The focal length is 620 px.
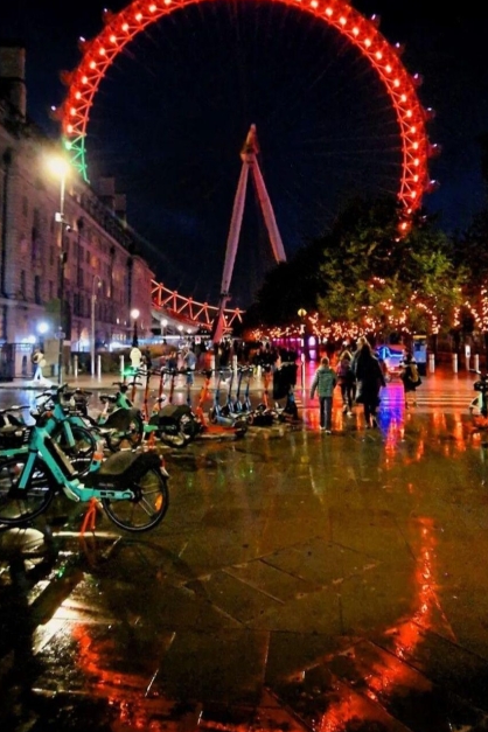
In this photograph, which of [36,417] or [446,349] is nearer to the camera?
[36,417]

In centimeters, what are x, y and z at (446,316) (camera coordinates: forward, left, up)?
(4003, -1301, 317)

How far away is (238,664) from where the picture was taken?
3917 millimetres

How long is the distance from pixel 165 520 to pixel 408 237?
3292 cm

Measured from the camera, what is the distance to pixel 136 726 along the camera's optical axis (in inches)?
129

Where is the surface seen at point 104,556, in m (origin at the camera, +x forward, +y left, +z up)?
(5.78, 1.29, -1.76)

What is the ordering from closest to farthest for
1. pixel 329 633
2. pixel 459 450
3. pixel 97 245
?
pixel 329 633 < pixel 459 450 < pixel 97 245

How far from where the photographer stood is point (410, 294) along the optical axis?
35429mm

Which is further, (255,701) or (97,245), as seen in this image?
(97,245)

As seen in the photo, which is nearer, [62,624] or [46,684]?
[46,684]

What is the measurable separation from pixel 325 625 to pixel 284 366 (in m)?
10.7

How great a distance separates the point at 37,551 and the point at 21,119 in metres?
46.9

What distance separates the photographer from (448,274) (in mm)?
35975

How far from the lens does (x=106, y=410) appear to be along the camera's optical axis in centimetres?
1154

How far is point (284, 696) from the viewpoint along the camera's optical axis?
3.58 metres

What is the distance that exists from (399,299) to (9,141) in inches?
1142

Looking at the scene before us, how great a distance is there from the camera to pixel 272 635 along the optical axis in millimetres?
4293

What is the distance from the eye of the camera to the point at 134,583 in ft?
16.9

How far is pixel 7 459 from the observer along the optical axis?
681cm

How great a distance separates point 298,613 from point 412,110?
42937 mm

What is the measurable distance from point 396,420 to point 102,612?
38.5 ft

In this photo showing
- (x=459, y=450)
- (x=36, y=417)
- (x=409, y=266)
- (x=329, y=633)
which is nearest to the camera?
(x=329, y=633)

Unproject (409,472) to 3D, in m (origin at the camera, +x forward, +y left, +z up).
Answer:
(9.36, -2.45, -1.57)
